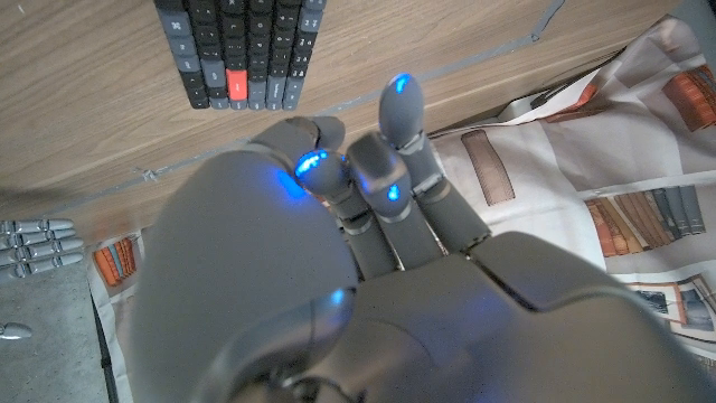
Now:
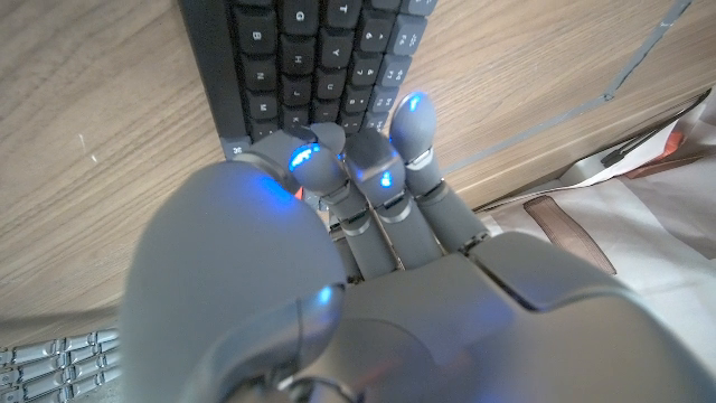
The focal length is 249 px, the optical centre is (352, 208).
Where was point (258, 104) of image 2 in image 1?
out of view
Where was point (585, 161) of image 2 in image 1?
[518, 102]
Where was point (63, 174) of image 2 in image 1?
out of view
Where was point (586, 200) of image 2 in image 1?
[510, 138]
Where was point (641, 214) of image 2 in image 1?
[546, 153]
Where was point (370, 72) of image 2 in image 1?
out of view
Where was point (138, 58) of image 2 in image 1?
out of view
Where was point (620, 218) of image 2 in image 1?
[530, 155]
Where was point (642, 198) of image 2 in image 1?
[551, 140]
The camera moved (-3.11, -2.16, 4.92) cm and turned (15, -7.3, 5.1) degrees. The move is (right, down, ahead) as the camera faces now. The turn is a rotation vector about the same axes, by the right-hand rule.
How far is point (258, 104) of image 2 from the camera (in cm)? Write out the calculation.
In image 1: out of view, so can't triangulate
Depth ≈ 14.2 cm
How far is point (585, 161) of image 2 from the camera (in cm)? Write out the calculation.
In image 1: (518, 102)
Lens distortion: small, but non-square pixels can throw off triangulation
Depth ≈ 45.7 cm
